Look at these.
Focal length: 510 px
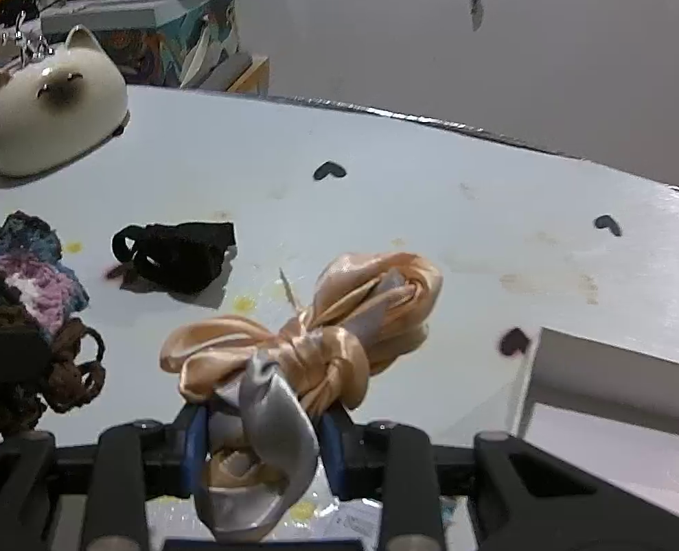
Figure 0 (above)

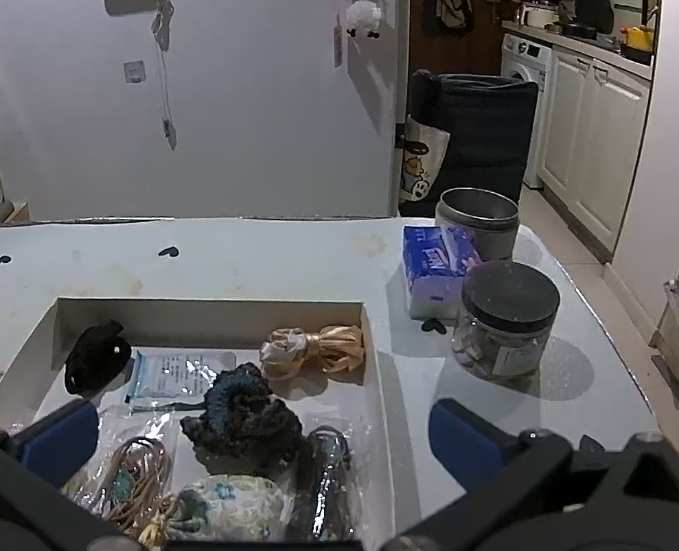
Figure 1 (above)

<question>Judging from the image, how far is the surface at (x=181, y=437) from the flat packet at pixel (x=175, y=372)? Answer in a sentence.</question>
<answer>A straight line from the surface at (x=181, y=437) to the flat packet at pixel (x=175, y=372) would be 0.07 metres long.</answer>
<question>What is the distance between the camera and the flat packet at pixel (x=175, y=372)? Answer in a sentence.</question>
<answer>The distance between the camera and the flat packet at pixel (x=175, y=372) comes out to 0.45 metres.</answer>
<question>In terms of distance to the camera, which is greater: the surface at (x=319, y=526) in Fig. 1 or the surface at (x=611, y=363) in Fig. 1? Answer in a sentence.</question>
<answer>When the surface at (x=319, y=526) in Fig. 1 and the surface at (x=611, y=363) in Fig. 1 are compared by camera distance, the farther is the surface at (x=611, y=363) in Fig. 1.</answer>
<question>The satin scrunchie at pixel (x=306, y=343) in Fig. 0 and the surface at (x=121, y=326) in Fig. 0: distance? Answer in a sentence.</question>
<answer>The distance of the satin scrunchie at pixel (x=306, y=343) in Fig. 0 from the surface at (x=121, y=326) in Fig. 0 is about 0.26 metres.</answer>
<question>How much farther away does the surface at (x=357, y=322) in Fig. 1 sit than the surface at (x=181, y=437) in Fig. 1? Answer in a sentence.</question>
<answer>Behind the surface at (x=181, y=437) in Fig. 1, at a greater camera distance, sits the surface at (x=357, y=322) in Fig. 1, by 0.10 metres.</answer>
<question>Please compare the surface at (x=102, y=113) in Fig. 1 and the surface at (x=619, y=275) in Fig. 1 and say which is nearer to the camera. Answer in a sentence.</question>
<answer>The nearer to the camera, of the surface at (x=102, y=113) in Fig. 1 and the surface at (x=619, y=275) in Fig. 1, is the surface at (x=102, y=113) in Fig. 1.</answer>
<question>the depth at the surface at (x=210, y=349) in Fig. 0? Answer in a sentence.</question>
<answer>The surface at (x=210, y=349) in Fig. 0 lies at roughly 0.13 metres from the camera.</answer>
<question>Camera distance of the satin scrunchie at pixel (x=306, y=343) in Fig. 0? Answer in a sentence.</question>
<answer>The camera is separated from the satin scrunchie at pixel (x=306, y=343) in Fig. 0 by 0.13 metres.</answer>
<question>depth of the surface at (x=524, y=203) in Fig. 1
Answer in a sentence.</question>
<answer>The surface at (x=524, y=203) in Fig. 1 sits 2.66 metres from the camera.</answer>
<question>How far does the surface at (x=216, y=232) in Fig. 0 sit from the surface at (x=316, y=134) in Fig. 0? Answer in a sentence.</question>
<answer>A straight line from the surface at (x=316, y=134) in Fig. 0 to the surface at (x=216, y=232) in Fig. 0 would be 0.19 metres long.</answer>
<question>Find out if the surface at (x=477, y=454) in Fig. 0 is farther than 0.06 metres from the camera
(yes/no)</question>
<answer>yes</answer>
